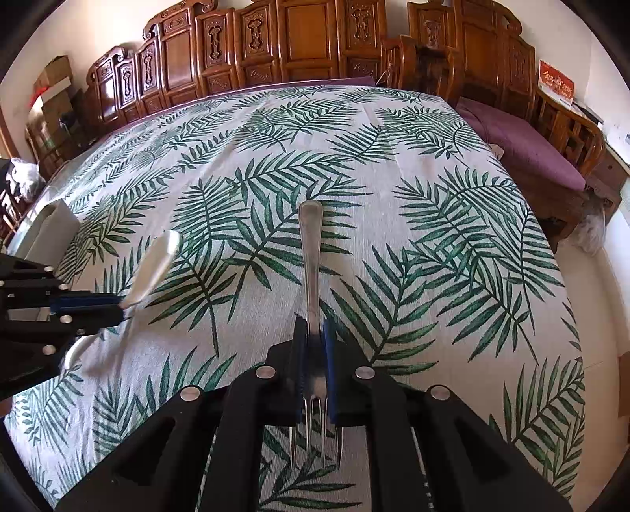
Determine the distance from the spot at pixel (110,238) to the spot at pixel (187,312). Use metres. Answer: 0.159
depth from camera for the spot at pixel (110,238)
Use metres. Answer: 0.193
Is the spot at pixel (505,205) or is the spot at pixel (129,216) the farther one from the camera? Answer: spot at pixel (129,216)
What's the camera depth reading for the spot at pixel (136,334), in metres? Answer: 0.131
